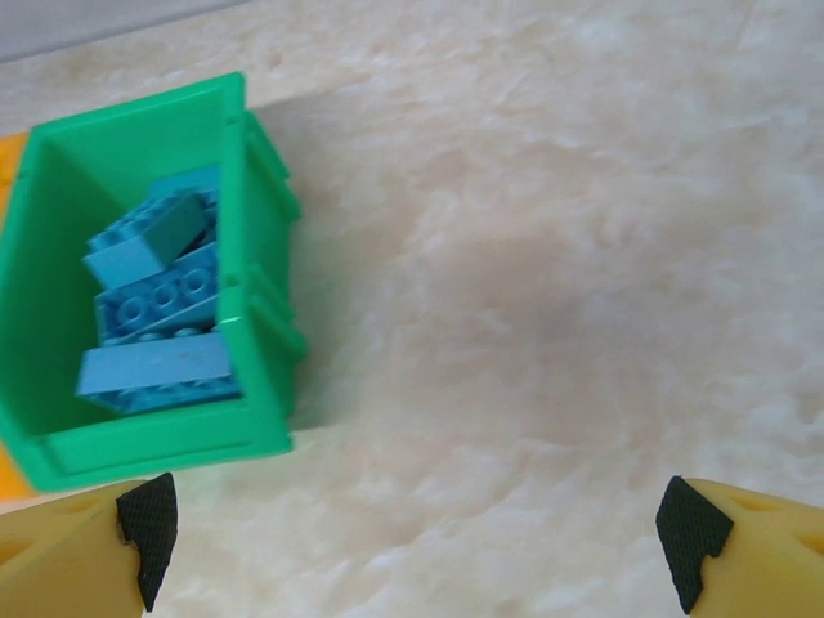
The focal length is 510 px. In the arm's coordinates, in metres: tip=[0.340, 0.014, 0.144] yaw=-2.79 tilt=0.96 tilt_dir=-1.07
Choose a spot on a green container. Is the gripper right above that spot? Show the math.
Green container: at (90, 166)
Where the gripper would land: (481, 547)
Gap right in the picture ≈ -0.195 m
Gap up in the picture ≈ 0.190 m
Picture right, in the arm's axes = (cos(yaw), sin(yaw)) = (cos(-2.79), sin(-2.79)) = (-0.939, -0.344)
Picture up, in the arm's axes = (-sin(yaw), cos(yaw)) = (0.344, -0.939)
Move = gap right · picture right + gap up · picture up = -0.195 · (-0.939, -0.344) + 0.190 · (0.344, -0.939) = (0.248, -0.111) m
New position = tip + move = (0.340, 0.014) + (0.248, -0.111) = (0.588, -0.097) m
Distance to move = √(0.248² + (-0.111)²) = 0.272 m
Lined up (within 0.02 m)? 0.272 ≥ 0.02, so no
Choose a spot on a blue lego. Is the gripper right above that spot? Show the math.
Blue lego: at (156, 372)
Where the gripper would land: (481, 547)
Gap right in the picture ≈ -0.117 m
Gap up in the picture ≈ 0.061 m
Picture right, in the arm's axes = (cos(yaw), sin(yaw)) = (cos(-2.79), sin(-2.79)) = (-0.939, -0.344)
Picture up, in the arm's axes = (-sin(yaw), cos(yaw)) = (0.344, -0.939)
Move = gap right · picture right + gap up · picture up = -0.117 · (-0.939, -0.344) + 0.061 · (0.344, -0.939) = (0.131, -0.017) m
New position = tip + move = (0.340, 0.014) + (0.131, -0.017) = (0.471, -0.003) m
Distance to move = √(0.131² + (-0.017)²) = 0.132 m
Lined up (within 0.02 m)? 0.132 ≥ 0.02, so no
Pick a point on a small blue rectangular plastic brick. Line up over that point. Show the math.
Small blue rectangular plastic brick: at (142, 243)
Where the gripper would land: (481, 547)
Gap right in the picture ≈ -0.136 m
Gap up in the picture ≈ 0.122 m
Picture right, in the arm's axes = (cos(yaw), sin(yaw)) = (cos(-2.79), sin(-2.79)) = (-0.939, -0.344)
Picture up, in the arm's axes = (-sin(yaw), cos(yaw)) = (0.344, -0.939)
Move = gap right · picture right + gap up · picture up = -0.136 · (-0.939, -0.344) + 0.122 · (0.344, -0.939) = (0.170, -0.068) m
New position = tip + move = (0.340, 0.014) + (0.170, -0.068) = (0.510, -0.054) m
Distance to move = √(0.170² + (-0.068)²) = 0.183 m
Lined up already (within 0.02 m)? 0.183 ≥ 0.02, so no
